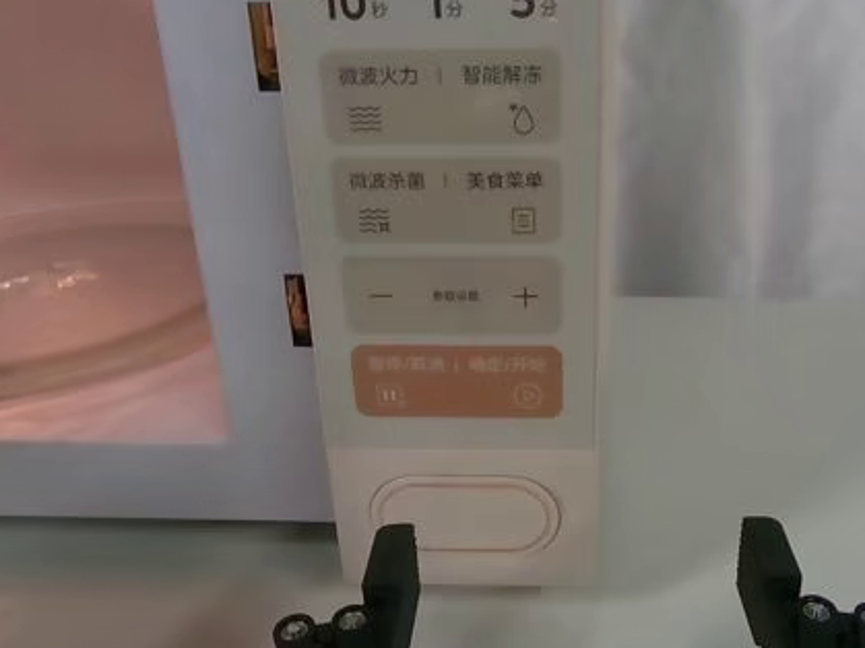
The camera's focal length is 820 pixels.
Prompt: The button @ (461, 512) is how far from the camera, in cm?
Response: 24.6

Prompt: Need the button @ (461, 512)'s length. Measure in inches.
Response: 2.2

